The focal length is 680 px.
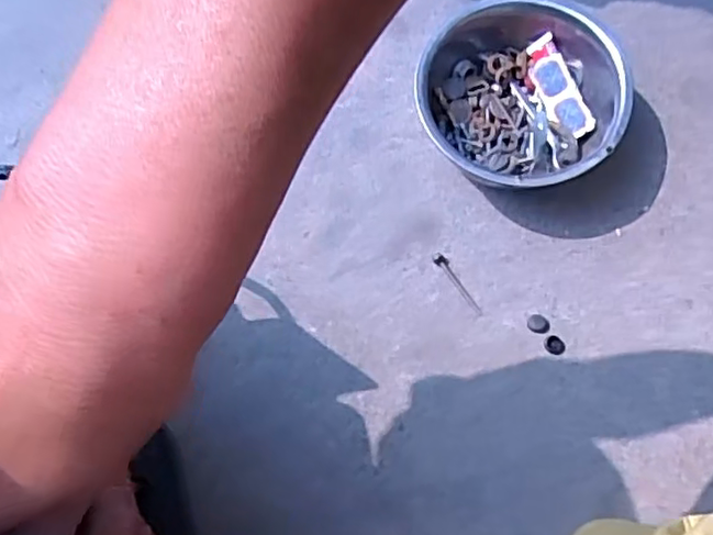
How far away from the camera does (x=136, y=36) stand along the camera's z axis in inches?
5.48

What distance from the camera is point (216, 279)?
0.497ft

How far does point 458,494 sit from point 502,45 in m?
0.420

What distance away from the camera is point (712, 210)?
65.2cm

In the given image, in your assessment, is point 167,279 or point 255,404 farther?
point 255,404

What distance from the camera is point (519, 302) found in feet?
2.060

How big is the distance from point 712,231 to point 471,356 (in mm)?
260

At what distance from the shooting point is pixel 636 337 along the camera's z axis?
2.024 ft

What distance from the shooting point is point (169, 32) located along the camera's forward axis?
0.443 ft

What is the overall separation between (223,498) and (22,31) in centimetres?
51.8

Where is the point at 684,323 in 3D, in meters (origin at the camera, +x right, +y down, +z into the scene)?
(0.296, 0.051, 0.618)

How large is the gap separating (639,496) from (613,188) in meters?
0.280

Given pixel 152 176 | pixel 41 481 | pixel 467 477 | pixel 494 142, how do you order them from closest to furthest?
pixel 152 176, pixel 41 481, pixel 467 477, pixel 494 142

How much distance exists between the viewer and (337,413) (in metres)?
0.603

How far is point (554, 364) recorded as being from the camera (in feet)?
2.004

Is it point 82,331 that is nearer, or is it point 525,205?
point 82,331

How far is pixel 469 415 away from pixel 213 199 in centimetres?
49.8

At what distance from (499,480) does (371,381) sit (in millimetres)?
138

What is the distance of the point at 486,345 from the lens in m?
0.613

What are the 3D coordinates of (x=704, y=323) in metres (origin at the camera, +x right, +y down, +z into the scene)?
(0.314, 0.051, 0.617)

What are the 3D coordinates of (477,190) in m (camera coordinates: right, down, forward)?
(0.116, -0.074, 0.659)

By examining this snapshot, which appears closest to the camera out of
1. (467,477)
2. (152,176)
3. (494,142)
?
(152,176)

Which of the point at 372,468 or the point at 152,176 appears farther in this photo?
the point at 372,468
